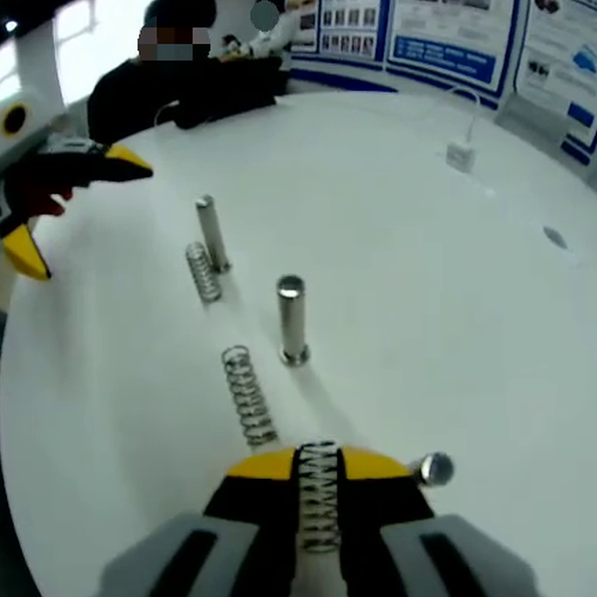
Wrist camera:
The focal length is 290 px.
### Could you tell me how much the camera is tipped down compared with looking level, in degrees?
51 deg

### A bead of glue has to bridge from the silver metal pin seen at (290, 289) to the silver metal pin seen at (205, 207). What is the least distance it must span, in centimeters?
7.7 centimeters

